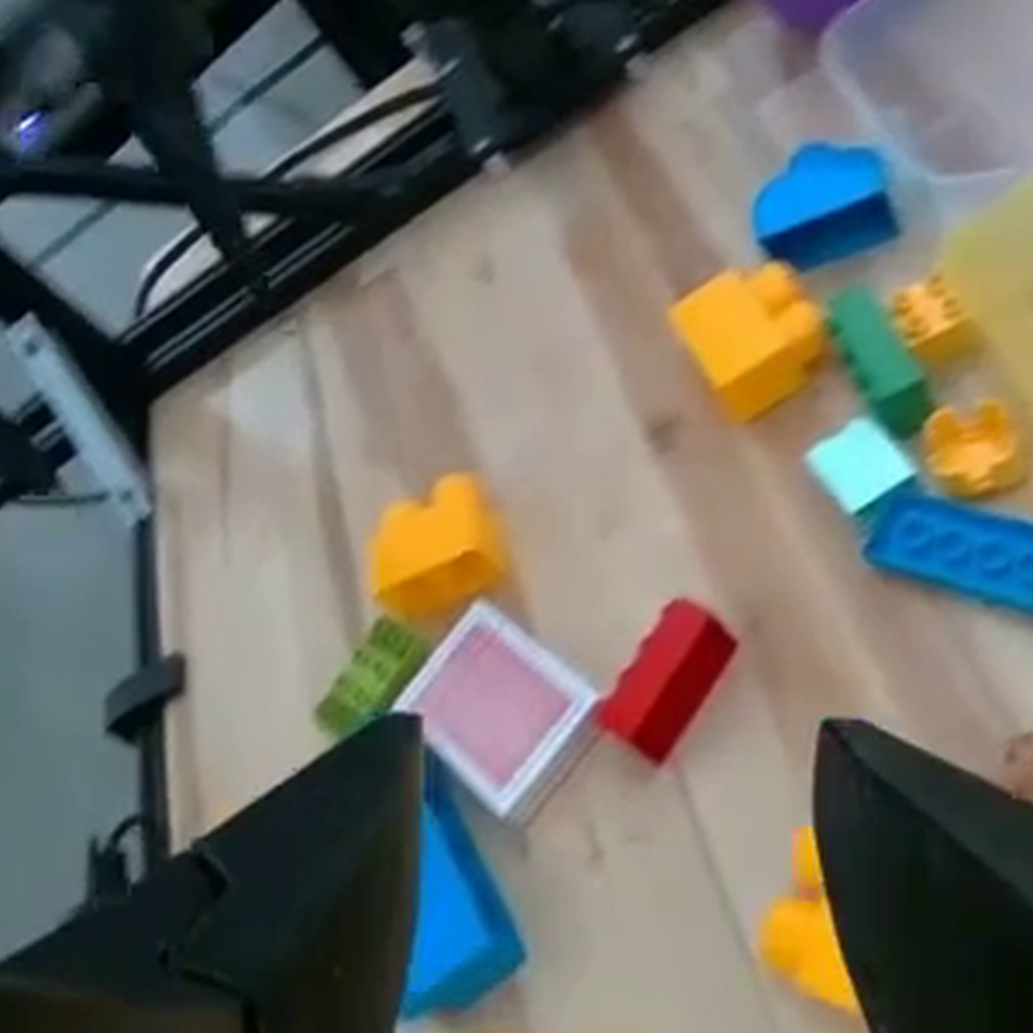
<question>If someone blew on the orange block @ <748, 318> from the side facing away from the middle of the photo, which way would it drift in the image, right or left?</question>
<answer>left</answer>
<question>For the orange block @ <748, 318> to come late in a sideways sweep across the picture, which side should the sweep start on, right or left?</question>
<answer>left</answer>
